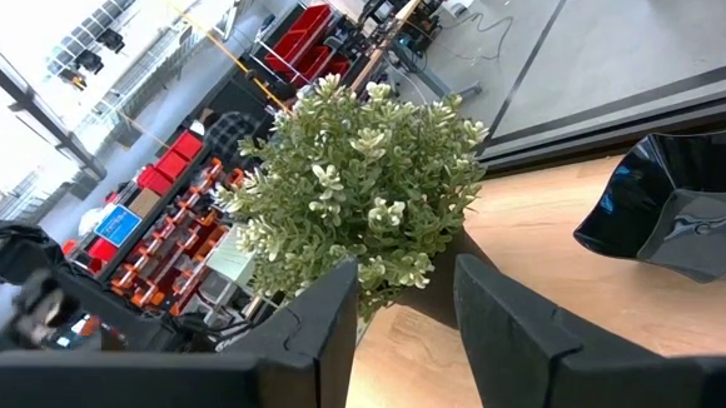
Prompt: How long would a straight line from the spot at pixel 520,222 to the spot at pixel 224,23 be? (in metres) Answer in JSON.
Response: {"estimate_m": 4.14}

Prompt: How long would a straight line from the spot at pixel 588,159 to the spot at pixel 63,18 be? (in metres) Answer in JSON.
Response: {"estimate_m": 3.75}

Prompt: How long would a straight line from the spot at pixel 34,113 to the spot at pixel 317,45 be? (in metres) Answer in JSON.
Response: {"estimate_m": 2.09}

Prompt: Depth of the spot at pixel 520,222 from the viewer? (in metres) Answer in JSON.
Response: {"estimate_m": 0.36}

Prompt: Find the distance between the spot at pixel 317,45 and the camera. (in metres) Answer in JSON.
Response: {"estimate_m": 3.49}

